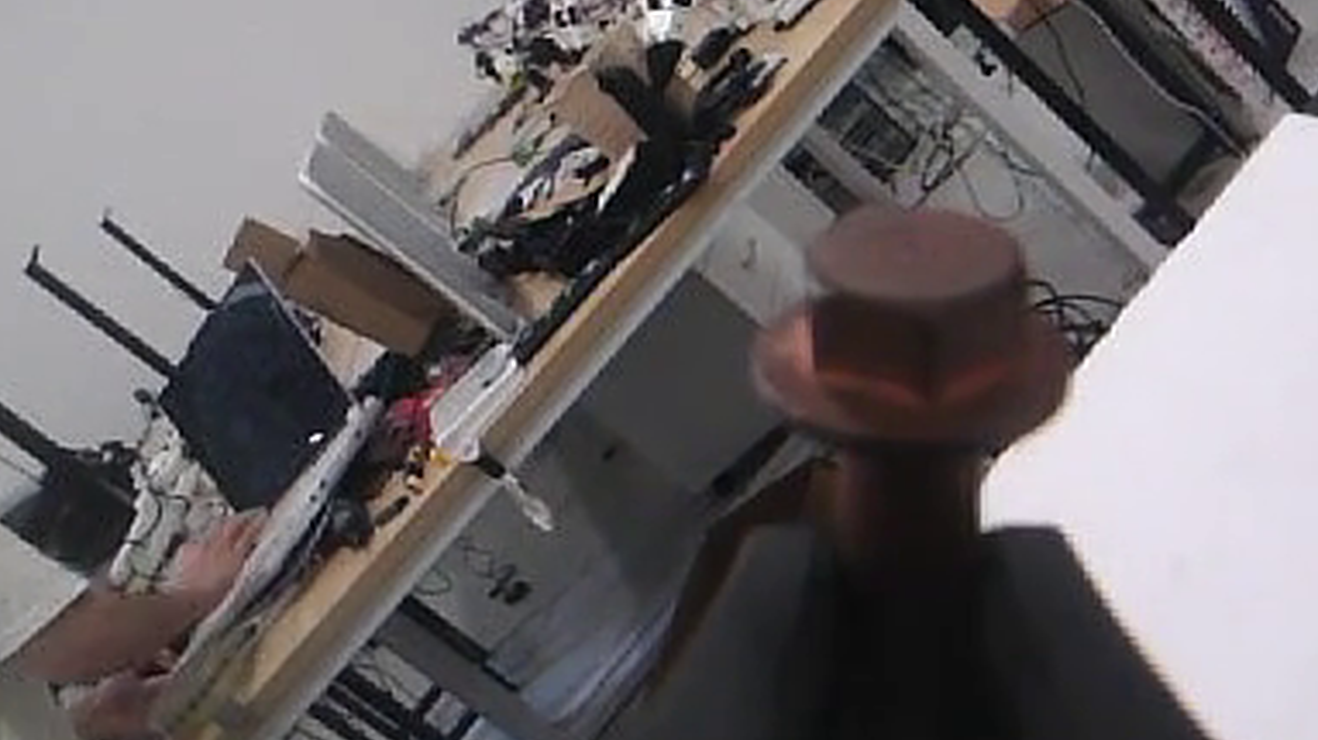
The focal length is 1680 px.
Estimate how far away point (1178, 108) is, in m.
2.667
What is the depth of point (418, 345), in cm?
227.1
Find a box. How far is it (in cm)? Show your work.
Location: (335, 277)
Edges: (239, 228), (436, 327)
Apparent span = √((436 − 239)² + (327 − 228)²) = 220 px
Actual span ≈ 28.8 cm
Distance = focal length × actual span ÷ apparent span = 1680 × 28.8 ÷ 220 = 219.9 cm
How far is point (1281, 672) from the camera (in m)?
0.586
